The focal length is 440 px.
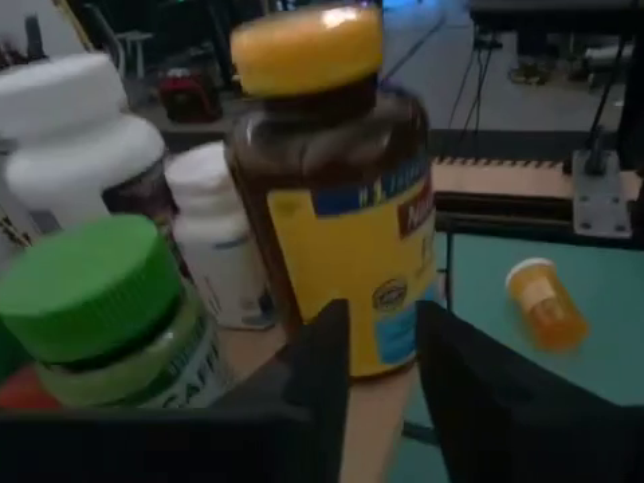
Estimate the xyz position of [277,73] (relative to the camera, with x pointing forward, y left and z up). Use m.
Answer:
(0.124, 0.013, 0.047)

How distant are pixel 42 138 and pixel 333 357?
15.5 cm

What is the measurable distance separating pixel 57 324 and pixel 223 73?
13.996ft

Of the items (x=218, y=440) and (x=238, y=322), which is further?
(x=238, y=322)

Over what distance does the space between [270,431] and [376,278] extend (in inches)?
4.44

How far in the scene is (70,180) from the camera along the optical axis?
0.172 meters

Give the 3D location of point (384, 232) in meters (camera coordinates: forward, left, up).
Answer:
(0.139, -0.020, 0.003)

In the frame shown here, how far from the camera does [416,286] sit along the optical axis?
6.26 inches

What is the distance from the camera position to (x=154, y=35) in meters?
3.836

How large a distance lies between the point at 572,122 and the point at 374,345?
289.7 centimetres

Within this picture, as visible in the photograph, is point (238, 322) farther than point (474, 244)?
No

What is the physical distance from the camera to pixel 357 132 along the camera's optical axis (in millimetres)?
130

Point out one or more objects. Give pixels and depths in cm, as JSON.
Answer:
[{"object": "orange bottle", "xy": [542, 302], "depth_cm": 34.3}, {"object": "yellow cap", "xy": [307, 51], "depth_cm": 12.0}, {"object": "green-capped bottle", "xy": [98, 322], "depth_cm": 10.7}]

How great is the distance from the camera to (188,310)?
12.8cm

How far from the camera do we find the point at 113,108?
0.180m

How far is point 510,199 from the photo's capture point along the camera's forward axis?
0.507 metres

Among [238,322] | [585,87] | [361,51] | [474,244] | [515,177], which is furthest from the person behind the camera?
[585,87]

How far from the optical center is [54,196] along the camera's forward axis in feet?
0.565
